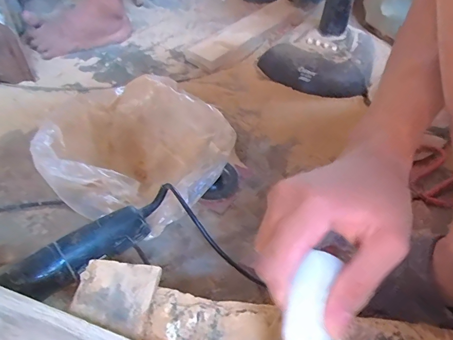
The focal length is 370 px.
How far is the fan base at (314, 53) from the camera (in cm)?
82.0
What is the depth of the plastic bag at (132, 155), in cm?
56.4
